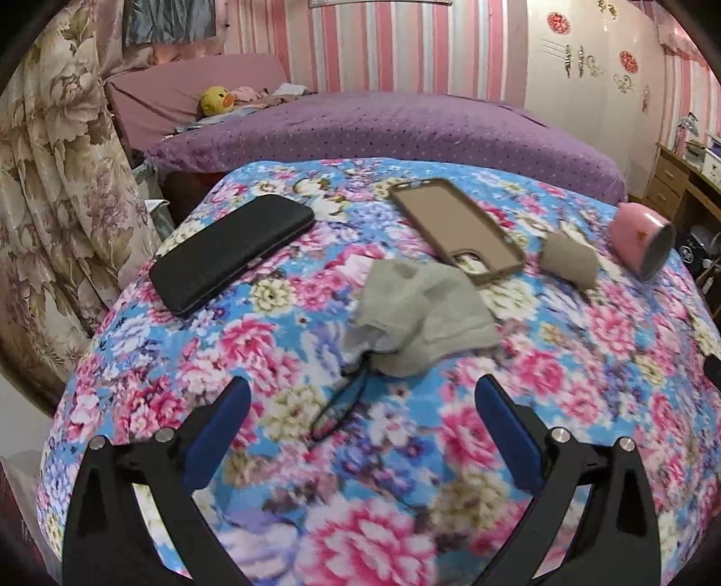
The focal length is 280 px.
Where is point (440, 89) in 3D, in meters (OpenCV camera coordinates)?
(0.759, -1.958, 2.025)

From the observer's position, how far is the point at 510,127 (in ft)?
2.444

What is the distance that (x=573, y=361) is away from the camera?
0.138m

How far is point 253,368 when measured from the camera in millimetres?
149

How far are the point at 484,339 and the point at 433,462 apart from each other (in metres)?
0.078

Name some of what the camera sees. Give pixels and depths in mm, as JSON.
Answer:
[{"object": "brown cardboard tube", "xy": [569, 263], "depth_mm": 176}, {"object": "black phone", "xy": [232, 253], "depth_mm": 206}, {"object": "flowered blanket", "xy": [586, 383], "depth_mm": 125}, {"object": "brown phone case", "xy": [458, 230], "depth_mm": 233}]

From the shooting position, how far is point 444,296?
0.159 metres

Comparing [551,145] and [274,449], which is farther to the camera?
[551,145]

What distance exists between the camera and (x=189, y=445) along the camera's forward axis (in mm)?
63

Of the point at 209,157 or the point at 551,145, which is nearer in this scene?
the point at 551,145

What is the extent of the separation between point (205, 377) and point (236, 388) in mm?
64

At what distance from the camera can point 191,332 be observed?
0.547ft

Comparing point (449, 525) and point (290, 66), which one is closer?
point (449, 525)

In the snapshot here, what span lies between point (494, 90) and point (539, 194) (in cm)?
265.9

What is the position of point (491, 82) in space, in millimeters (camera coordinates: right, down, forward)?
(1235, -2025, 1827)

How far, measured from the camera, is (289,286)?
0.193m

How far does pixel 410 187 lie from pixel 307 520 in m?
0.297

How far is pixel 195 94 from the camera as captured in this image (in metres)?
1.187
